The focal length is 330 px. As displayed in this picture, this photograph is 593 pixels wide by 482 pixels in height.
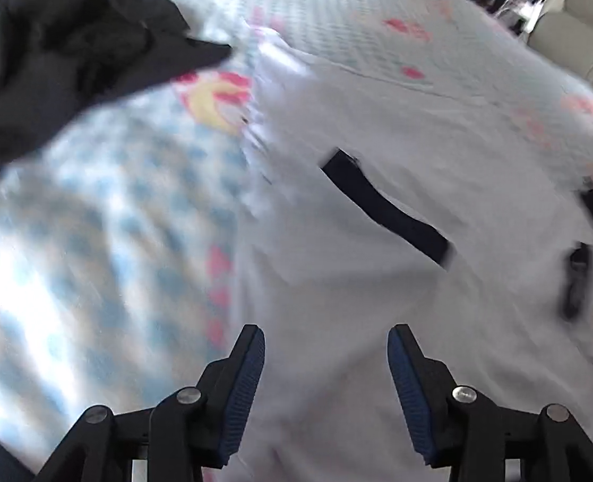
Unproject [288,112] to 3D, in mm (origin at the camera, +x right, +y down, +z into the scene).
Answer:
(-9, -121, 293)

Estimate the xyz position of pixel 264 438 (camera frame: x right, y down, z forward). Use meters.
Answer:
(-0.016, 0.090, 0.129)

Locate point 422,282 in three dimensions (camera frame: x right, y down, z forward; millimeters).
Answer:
(76, 25, 186)

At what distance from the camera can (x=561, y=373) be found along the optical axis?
15.4 cm

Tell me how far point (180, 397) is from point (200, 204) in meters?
0.143

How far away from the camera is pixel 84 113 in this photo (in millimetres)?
243

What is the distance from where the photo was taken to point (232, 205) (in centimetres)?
20.6

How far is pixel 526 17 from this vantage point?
0.921 metres

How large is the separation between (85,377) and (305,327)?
0.115 metres

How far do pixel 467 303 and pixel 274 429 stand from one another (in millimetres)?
138

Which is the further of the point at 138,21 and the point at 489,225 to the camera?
the point at 138,21

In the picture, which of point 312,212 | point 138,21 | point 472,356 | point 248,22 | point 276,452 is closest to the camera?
point 276,452

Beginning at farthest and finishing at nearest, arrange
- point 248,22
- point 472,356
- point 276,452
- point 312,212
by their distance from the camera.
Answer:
point 248,22 > point 312,212 > point 472,356 > point 276,452

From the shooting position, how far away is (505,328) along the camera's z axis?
176 millimetres

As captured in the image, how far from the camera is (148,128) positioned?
0.779 ft

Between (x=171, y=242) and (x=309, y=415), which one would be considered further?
(x=171, y=242)

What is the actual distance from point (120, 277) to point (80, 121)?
0.603 ft

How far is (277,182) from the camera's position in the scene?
0.227 metres

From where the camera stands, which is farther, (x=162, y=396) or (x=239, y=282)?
(x=239, y=282)

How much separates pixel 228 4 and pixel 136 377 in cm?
63.2

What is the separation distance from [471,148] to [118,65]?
1.333ft

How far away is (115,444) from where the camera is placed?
2.36 inches

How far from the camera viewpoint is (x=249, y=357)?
0.098 m
